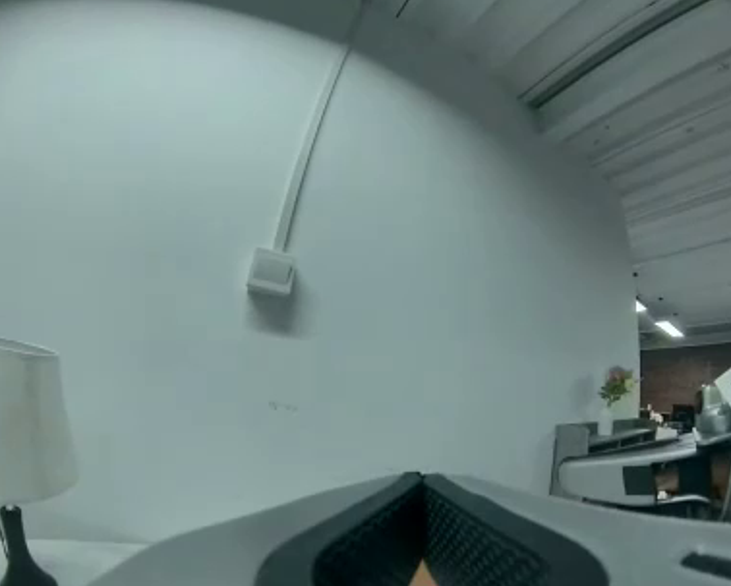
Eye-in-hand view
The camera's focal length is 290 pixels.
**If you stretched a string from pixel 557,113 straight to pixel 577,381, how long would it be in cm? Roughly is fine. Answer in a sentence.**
The direct distance between pixel 557,113 and pixel 577,381 works out to 131 cm.

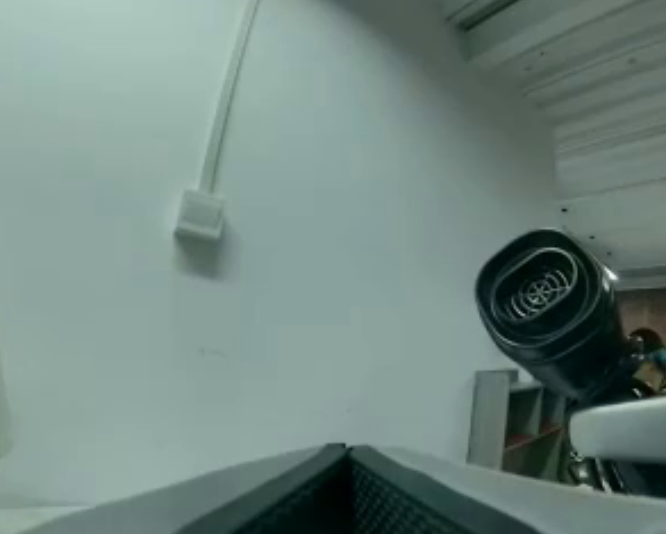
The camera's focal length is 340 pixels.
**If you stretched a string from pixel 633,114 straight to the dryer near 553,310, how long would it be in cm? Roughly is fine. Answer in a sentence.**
The direct distance between pixel 633,114 and the dryer near 553,310 works out to 266 cm.

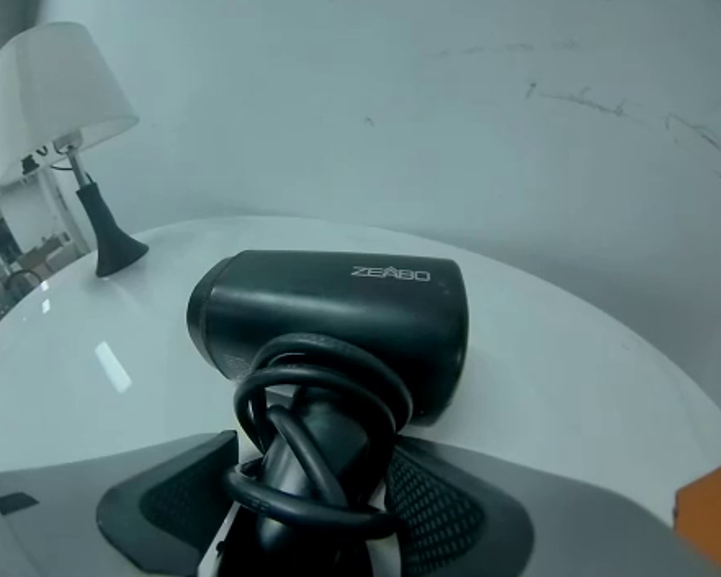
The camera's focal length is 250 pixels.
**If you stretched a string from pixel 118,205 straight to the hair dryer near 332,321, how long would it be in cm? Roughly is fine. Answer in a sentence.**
The direct distance between pixel 118,205 and the hair dryer near 332,321 works out to 120 cm.

